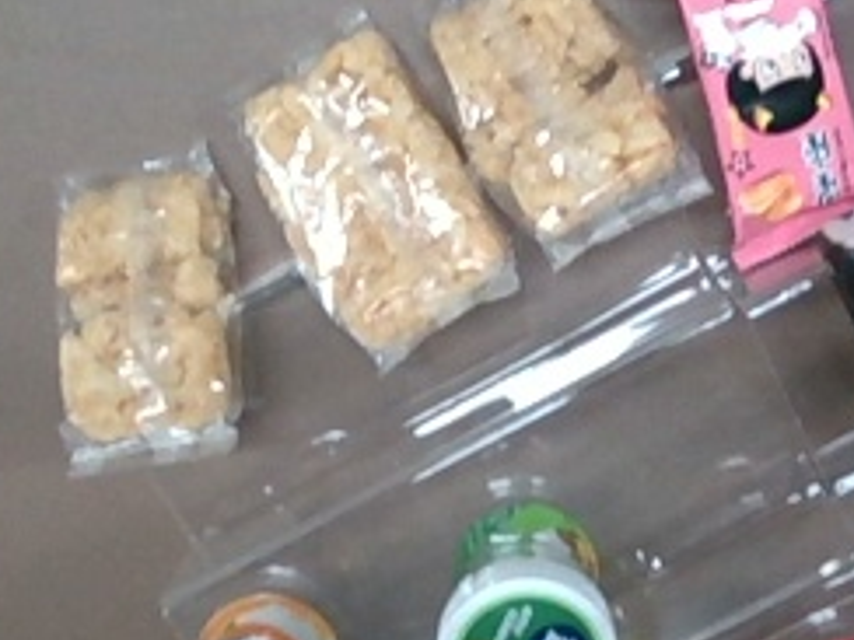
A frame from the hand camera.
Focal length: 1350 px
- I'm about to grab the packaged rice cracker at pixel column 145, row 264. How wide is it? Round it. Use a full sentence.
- The physical width of the packaged rice cracker at pixel column 145, row 264 comes out to 0.07 m.
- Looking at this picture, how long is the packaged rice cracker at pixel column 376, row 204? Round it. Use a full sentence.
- Lengthwise, the packaged rice cracker at pixel column 376, row 204 comes in at around 0.11 m.
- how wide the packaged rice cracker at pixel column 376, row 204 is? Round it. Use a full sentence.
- A gripper closing on the packaged rice cracker at pixel column 376, row 204 needs an opening of about 0.07 m.
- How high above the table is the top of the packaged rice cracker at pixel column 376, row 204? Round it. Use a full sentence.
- Measured up from the table, the highest point of the packaged rice cracker at pixel column 376, row 204 is at 0.05 m.
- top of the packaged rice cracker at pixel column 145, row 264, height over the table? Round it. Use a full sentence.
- Measured up from the table, the highest point of the packaged rice cracker at pixel column 145, row 264 is at 0.06 m.
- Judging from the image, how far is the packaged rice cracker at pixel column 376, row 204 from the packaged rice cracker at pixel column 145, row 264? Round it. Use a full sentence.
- The distance of the packaged rice cracker at pixel column 376, row 204 from the packaged rice cracker at pixel column 145, row 264 is about 0.09 m.
